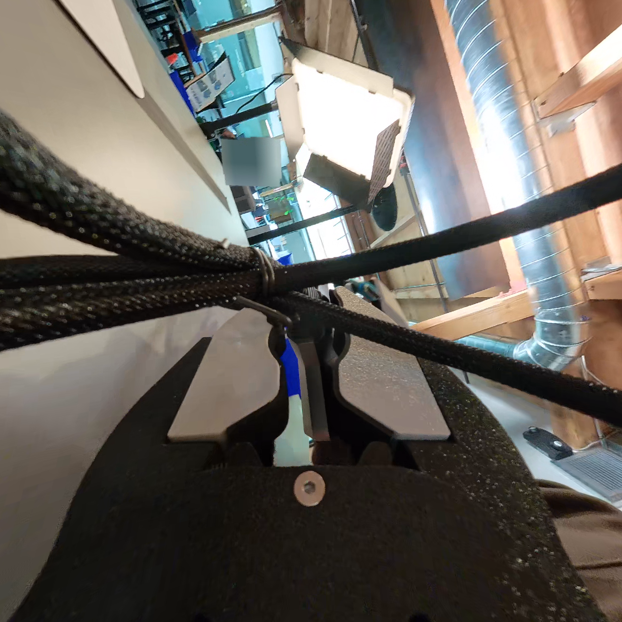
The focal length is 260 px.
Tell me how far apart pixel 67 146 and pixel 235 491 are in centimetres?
19.2

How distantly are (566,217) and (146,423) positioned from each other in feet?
0.37

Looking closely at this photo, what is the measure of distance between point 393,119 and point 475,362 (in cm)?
59.4

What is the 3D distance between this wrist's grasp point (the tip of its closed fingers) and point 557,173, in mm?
2697

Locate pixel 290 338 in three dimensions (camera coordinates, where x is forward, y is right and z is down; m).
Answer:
(0.100, -0.008, 0.010)

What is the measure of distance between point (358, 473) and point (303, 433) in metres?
0.57

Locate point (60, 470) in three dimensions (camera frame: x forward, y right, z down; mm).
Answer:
(87, -84, 53)

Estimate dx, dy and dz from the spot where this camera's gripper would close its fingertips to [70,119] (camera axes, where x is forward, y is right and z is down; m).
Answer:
(0.006, -0.138, -0.101)

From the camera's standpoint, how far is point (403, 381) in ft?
0.25

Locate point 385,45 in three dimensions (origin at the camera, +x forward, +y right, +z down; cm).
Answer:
(215.9, 61.5, -219.9)

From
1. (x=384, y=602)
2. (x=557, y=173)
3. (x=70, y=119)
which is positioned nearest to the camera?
(x=384, y=602)

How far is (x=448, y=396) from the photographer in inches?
2.84

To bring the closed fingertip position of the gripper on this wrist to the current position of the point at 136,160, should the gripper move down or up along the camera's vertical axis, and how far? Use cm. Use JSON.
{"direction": "up", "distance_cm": 11.6}

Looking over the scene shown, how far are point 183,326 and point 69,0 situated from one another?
243 mm

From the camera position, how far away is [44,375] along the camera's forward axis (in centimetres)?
9.2

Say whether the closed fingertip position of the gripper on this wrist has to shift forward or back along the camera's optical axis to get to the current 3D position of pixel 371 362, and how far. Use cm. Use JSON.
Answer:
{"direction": "back", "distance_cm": 6.1}

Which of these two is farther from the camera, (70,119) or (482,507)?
(70,119)

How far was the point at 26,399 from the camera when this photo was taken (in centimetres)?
8.4

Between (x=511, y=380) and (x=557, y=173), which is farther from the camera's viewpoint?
(x=557, y=173)

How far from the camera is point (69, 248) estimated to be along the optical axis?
0.12 meters

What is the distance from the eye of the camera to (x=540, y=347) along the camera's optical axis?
5.644 feet

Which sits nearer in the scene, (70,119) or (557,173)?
(70,119)

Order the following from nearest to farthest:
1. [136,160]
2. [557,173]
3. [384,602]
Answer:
[384,602], [136,160], [557,173]

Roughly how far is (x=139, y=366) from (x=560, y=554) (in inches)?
6.54

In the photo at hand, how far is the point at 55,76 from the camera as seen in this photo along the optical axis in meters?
0.15

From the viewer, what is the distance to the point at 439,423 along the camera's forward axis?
6.5 cm

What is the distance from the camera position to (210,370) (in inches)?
3.16
